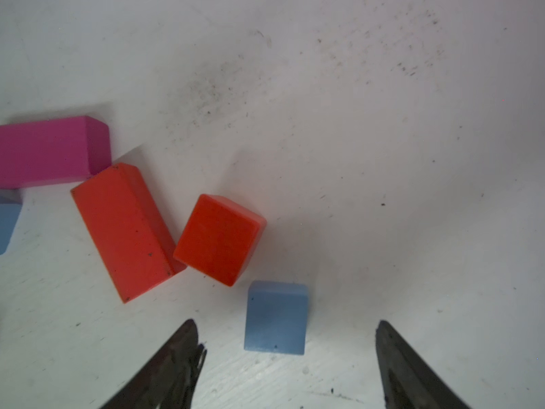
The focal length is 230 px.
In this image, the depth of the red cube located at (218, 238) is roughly eleven centimetres.
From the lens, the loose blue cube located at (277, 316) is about eleven centimetres away.
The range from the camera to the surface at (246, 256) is eleven centimetres.
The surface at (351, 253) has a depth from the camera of thirteen centimetres.
